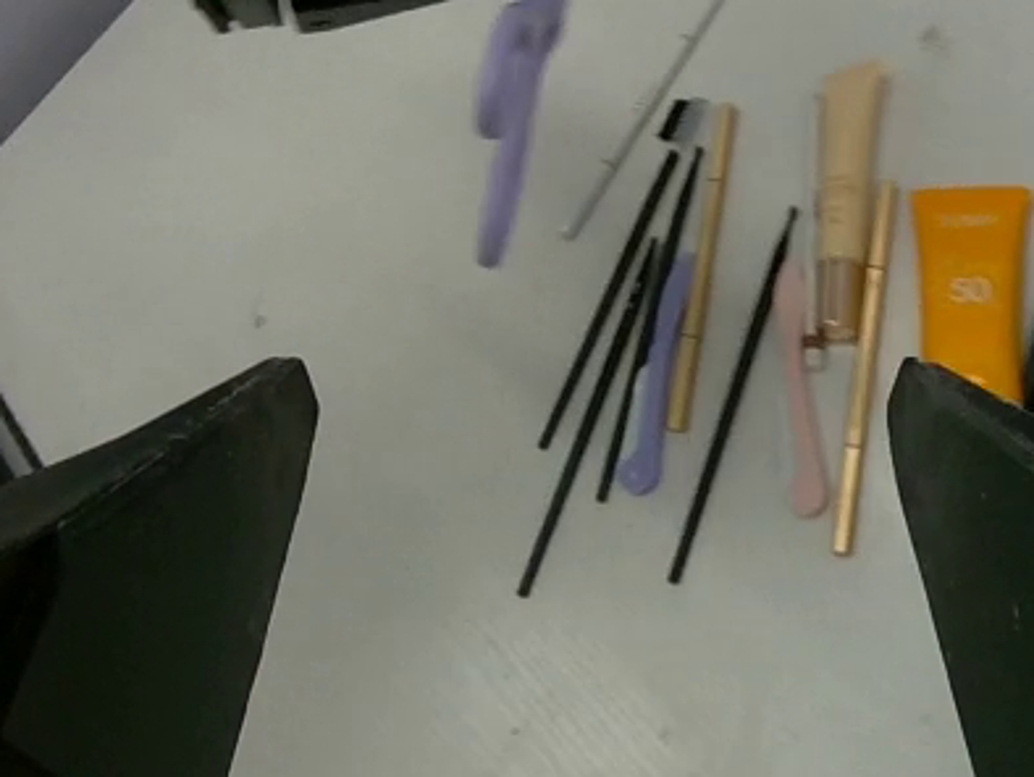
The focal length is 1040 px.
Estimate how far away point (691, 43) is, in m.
0.50
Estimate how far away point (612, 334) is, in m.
0.45
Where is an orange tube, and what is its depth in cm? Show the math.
Position in the image: (974, 229)
Opposite edges: (922, 294), (1022, 294)
Span in pixels = 1022 − 922 = 100 px
True span ≈ 3.5 cm
Depth = focal length × true span / span in pixels = 1040 × 3.5 / 100 = 36.4 cm
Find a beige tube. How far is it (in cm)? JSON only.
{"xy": [856, 85], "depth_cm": 44.7}
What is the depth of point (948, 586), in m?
0.12
